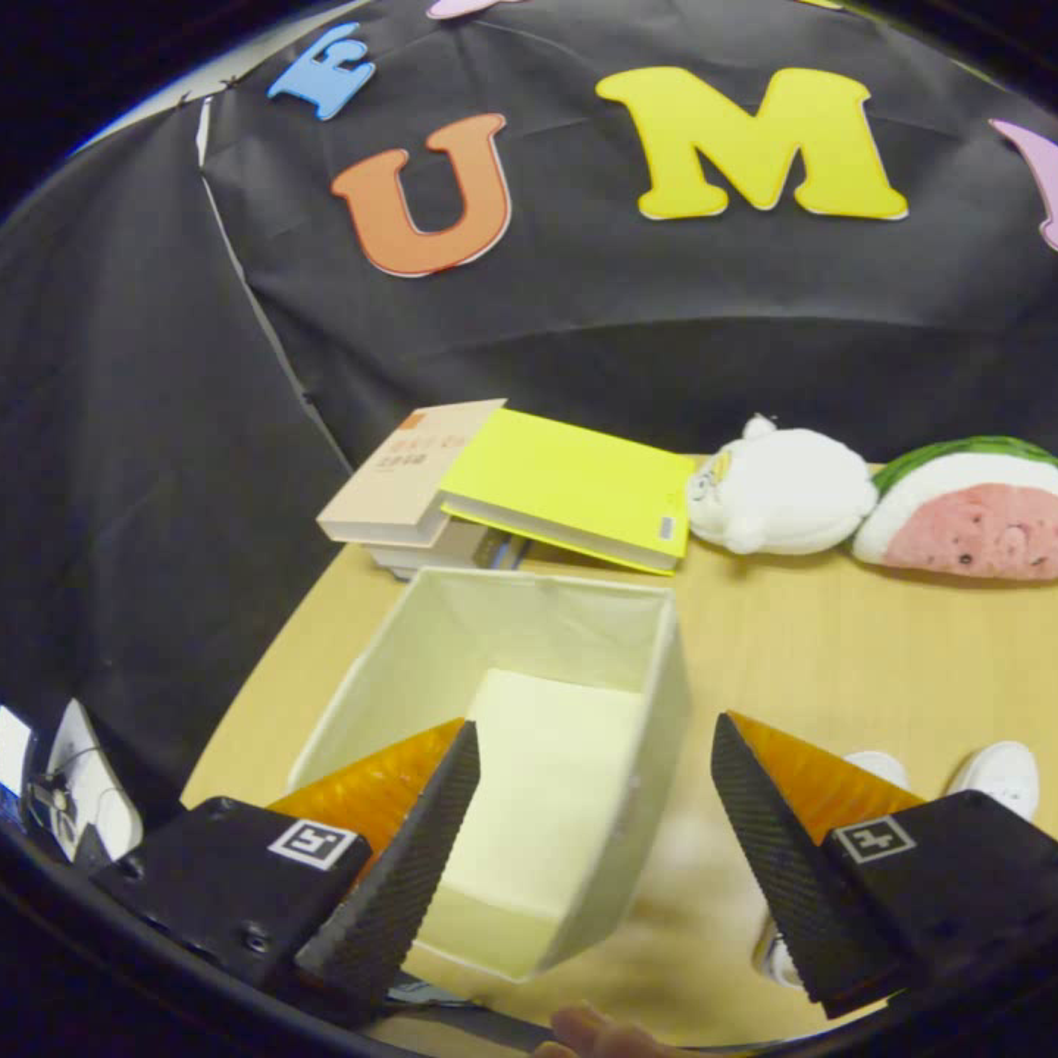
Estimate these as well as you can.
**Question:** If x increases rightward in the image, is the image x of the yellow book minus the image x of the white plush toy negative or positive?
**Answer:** negative

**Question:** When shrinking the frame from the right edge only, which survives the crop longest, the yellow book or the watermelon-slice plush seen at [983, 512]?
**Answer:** the yellow book

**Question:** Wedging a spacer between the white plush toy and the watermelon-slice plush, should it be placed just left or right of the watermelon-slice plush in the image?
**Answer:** left

